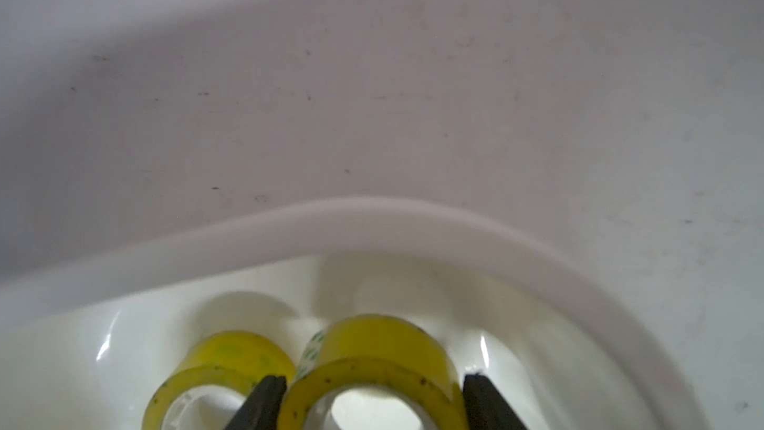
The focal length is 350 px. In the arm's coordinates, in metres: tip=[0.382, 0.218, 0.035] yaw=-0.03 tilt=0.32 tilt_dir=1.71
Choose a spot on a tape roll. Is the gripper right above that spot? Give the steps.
Tape roll: at (231, 359)
Where the gripper would land: (374, 343)
Error right in the picture ≈ -0.042 m
Error up in the picture ≈ 0.002 m
Picture right, in the arm's axes = (cos(yaw), sin(yaw)) = (cos(-0.03), sin(-0.03)) = (1.000, -0.030)
Picture up, in the arm's axes = (-sin(yaw), cos(yaw)) = (0.030, 1.000)
Move = error right * picture right + error up * picture up = -0.042 * (1.000, -0.030) + 0.002 * (0.030, 1.000) = (-0.042, 0.003) m
Target = tip + move = (0.382, 0.218) + (-0.042, 0.003) = (0.340, 0.221) m
Distance to move = sqrt((-0.042)^2 + 0.003^2) = 0.042 m
Lined up (within 0.02 m)? 0.042 >= 0.02, so no
